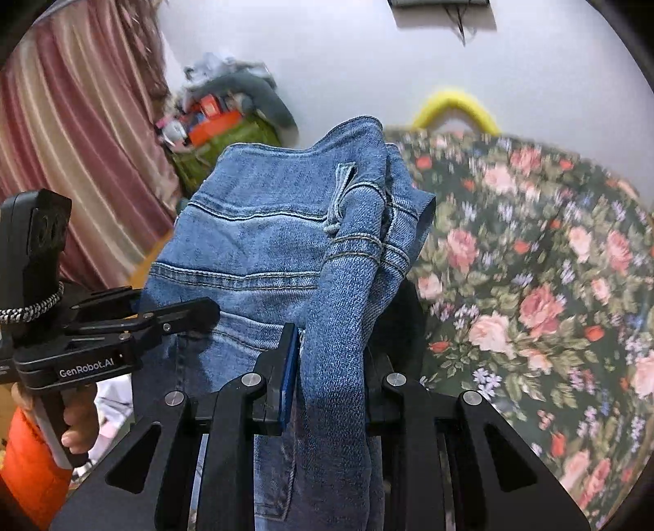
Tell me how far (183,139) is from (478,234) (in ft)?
5.17

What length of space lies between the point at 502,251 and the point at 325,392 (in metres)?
0.31

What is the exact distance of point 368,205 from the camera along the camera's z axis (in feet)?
0.38

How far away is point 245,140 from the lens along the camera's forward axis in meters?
1.16

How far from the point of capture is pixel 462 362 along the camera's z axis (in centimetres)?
17.2

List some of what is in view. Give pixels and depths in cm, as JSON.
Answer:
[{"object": "floral-patterned bedspread", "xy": [531, 286], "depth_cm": 19.9}]

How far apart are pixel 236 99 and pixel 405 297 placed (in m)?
1.32

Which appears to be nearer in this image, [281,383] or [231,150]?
[281,383]

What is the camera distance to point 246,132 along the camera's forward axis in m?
1.16

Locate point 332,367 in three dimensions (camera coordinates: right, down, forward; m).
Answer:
(0.005, 0.034, 0.085)

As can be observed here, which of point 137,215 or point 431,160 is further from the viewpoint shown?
point 137,215

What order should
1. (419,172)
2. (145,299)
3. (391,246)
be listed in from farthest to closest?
(419,172)
(145,299)
(391,246)

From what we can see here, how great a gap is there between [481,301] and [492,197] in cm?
17.7

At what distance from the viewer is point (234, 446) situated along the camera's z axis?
0.05m

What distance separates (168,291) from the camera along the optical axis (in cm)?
16.8

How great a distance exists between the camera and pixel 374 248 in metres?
0.10

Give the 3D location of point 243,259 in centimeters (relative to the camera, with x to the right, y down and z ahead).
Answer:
(-5.1, -0.8, 16.5)

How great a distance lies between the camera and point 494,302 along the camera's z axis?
21.5cm
